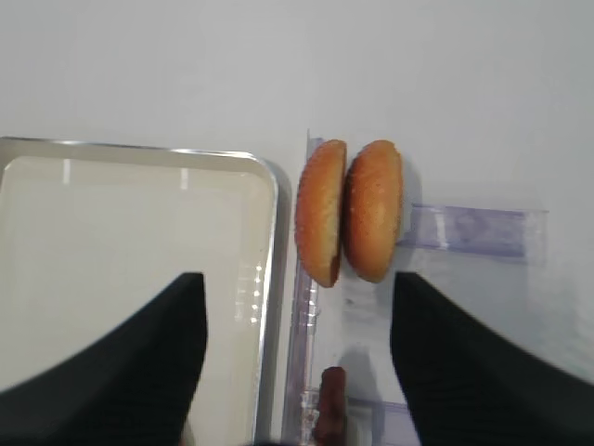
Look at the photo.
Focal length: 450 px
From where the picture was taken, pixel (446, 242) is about 33.9 cm away.
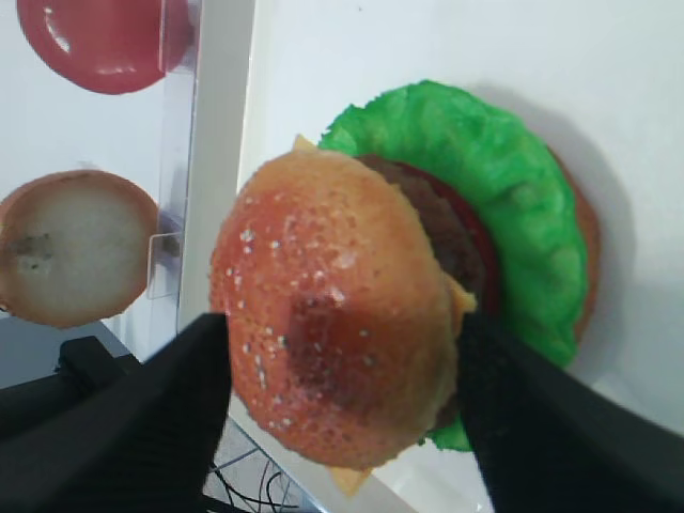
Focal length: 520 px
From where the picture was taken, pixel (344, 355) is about 12.4 cm away.
